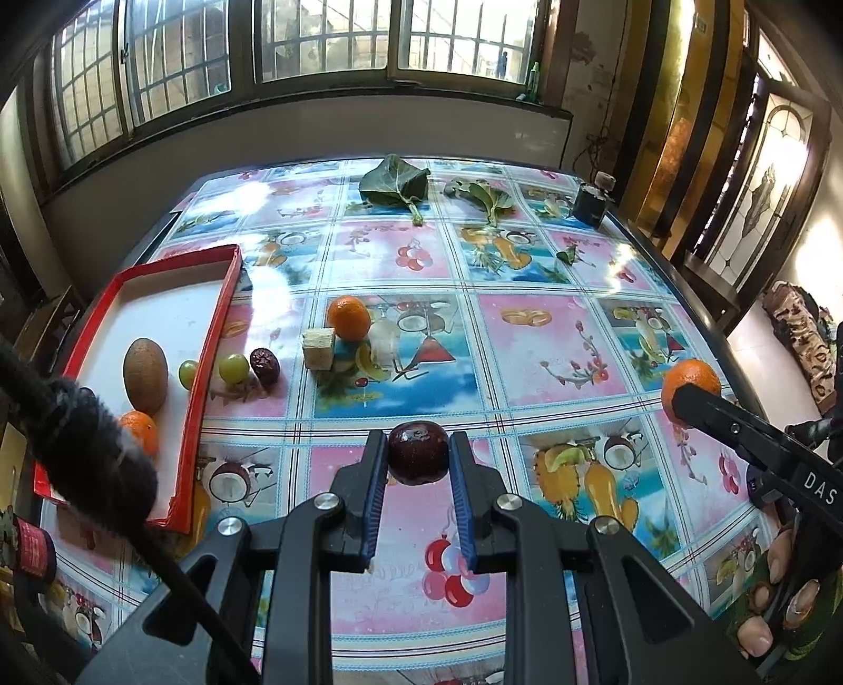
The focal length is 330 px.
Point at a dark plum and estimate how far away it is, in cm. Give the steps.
Pixel: (419, 452)
Edges: (418, 420), (418, 485)
Size in pixels = 485 - 420 = 65 px
Physical size ~ 2.5 cm
Depth = focal length * physical size / size in pixels = 330 * 2.5 / 65 = 12.7 cm
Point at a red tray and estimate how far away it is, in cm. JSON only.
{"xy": [208, 338], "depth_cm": 21.5}
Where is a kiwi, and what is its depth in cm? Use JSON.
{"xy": [146, 375], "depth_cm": 18.0}
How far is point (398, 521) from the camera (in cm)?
17.5
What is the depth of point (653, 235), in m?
1.10
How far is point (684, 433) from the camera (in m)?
0.21
